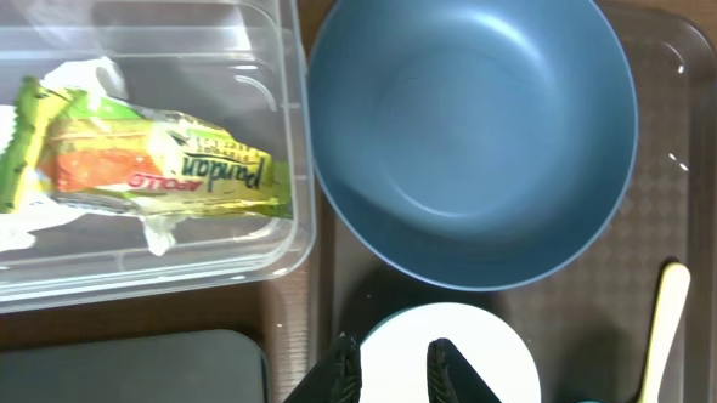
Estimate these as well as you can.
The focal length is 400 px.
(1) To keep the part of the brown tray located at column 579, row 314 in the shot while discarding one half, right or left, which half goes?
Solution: left
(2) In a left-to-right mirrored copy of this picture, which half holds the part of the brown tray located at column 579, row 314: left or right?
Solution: left
